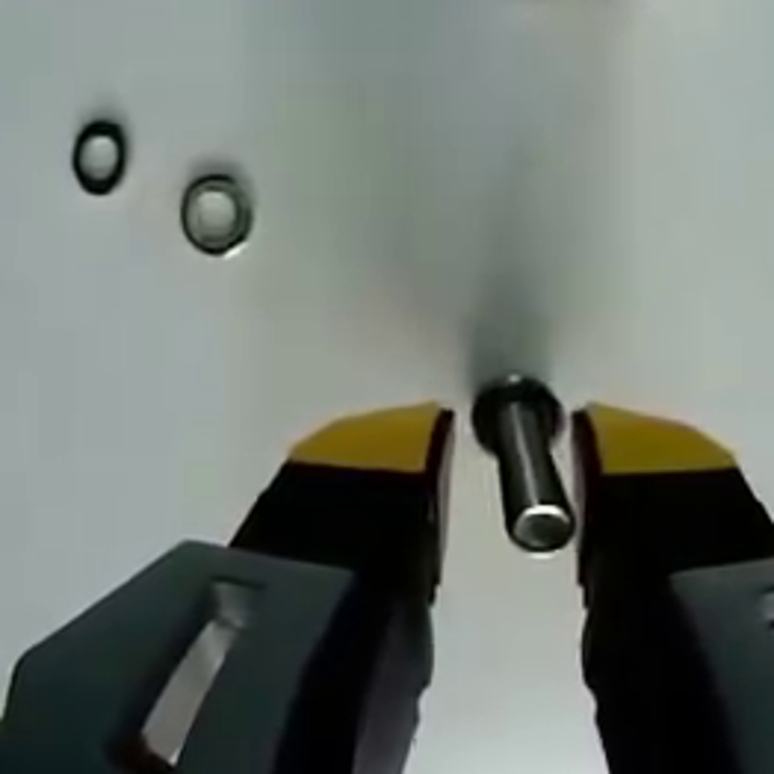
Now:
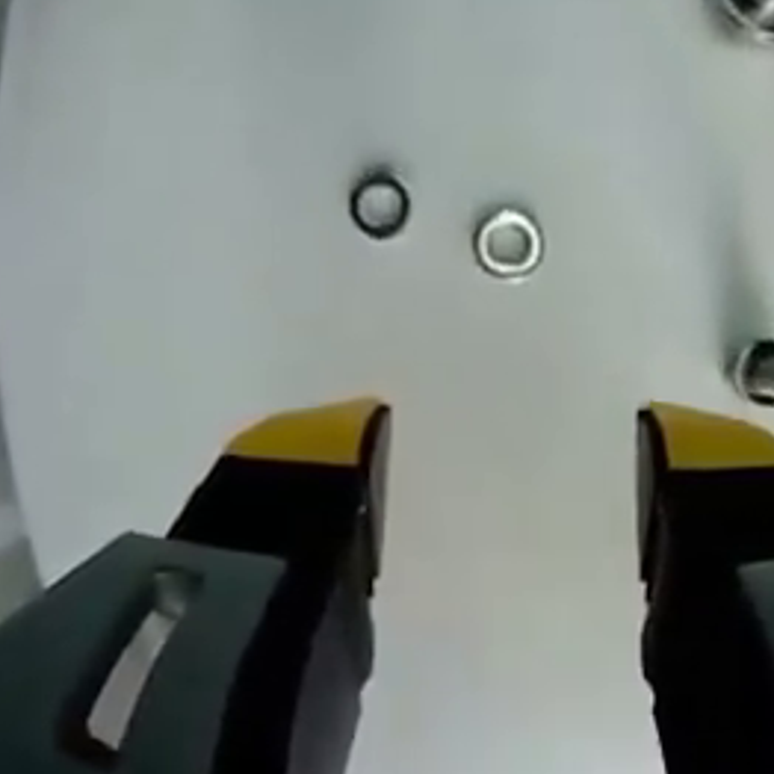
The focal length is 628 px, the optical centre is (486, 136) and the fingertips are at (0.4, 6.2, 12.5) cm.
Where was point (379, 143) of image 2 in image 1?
[107, 88]
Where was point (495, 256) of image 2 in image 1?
[201, 222]
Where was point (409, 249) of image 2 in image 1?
[125, 210]
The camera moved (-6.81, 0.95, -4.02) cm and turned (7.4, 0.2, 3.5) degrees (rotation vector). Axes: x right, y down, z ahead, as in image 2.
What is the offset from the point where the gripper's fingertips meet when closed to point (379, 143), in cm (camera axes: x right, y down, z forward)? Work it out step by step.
In image 1: (107, 88)
Lens distortion: too large to triangulate
Depth by eye ≈ 18.3 cm
Right of the camera = (x - centre x) * depth / focal length = (379 - 486) * 18.3 / 628 = -3.1 cm
Down from the camera = (y - centre y) * depth / focal length = (143 - 136) * 18.3 / 628 = 0.2 cm
From the fingertips = (right, down, depth) - fingertips = (-3.1, 0.2, 18.3) - (0.4, 6.2, 12.5) = (-3.5, -6.0, 5.8) cm
Between the fingers? no
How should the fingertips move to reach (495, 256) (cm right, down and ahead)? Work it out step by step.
In image 1: (201, 222)
Lens distortion: large, but it mostly cancels out here
Corrected for the turn = (201, 222) rotated by (-7.4, -0.2, -3.5) degrees = (199, 325)
Parallax in x = 199 - 495 = -296 px
Pixels from centre = 199 - 486 = -287 px
Depth = (focal length * move right - pixels from centre * move ahead) / parallax = (628 * (-6.81) - (-287) * (-4.02)) / (-296) = (-4276.68 - 1153.74) / (-296) = -5430.42 / (-296) = 18.3 cm
Right of the camera = (x - centre x) * depth / focal length = (495 - 486) * 18.3 / 628 = 0.3 cm
Down from the camera = (y - centre y) * depth / focal length = (256 - 136) * 18.3 / 628 = 3.5 cm
From the fingertips = (right, down, depth) - fingertips = (0.3, 3.5, 18.3) - (0.4, 6.2, 12.5) = (-0.1, -2.7, 5.8) cm
Between the fingers? no
